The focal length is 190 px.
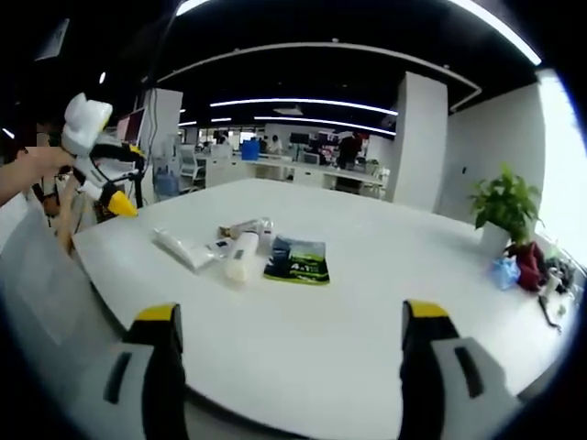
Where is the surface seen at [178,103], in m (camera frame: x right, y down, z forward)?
(-2.901, -2.976, 3.644)

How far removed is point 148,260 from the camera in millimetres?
293

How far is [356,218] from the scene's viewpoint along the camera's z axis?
678 millimetres

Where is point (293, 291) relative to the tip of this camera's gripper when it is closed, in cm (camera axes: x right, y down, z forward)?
(-0.9, 5.9, 16.2)

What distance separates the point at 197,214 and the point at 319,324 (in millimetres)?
486

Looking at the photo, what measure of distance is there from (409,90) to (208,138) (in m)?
5.19

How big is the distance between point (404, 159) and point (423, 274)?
2.47 meters

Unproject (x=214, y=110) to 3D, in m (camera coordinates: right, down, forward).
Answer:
(-2.300, -3.230, 4.737)

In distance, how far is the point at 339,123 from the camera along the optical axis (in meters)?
5.02

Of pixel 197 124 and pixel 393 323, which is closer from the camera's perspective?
pixel 393 323

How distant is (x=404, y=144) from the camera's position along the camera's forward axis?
2.18 metres

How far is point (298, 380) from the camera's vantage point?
0.478ft

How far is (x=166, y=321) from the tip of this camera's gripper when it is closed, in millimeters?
93

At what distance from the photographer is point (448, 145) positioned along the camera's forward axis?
2.27 m

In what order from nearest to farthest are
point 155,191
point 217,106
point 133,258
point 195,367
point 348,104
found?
point 195,367, point 133,258, point 155,191, point 348,104, point 217,106

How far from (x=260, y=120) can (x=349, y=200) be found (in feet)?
17.12

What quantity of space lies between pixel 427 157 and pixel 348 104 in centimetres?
262.9

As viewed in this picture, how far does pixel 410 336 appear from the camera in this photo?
0.224 feet

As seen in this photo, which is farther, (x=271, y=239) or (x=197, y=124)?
(x=197, y=124)

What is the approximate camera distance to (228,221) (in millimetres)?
533

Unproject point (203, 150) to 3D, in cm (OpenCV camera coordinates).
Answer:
(-171.8, -132.8, 330.1)

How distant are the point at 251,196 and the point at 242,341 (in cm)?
67.5

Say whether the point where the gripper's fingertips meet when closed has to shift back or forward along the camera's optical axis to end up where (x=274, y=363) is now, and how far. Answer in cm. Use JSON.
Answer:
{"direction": "forward", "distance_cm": 3.8}

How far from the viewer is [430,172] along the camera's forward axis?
2155 millimetres

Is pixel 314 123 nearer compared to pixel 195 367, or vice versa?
pixel 195 367

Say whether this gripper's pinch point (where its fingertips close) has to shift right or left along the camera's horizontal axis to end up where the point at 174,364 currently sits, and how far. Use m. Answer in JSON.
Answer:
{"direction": "left", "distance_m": 0.059}

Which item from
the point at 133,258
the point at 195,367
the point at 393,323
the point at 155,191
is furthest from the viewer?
the point at 155,191
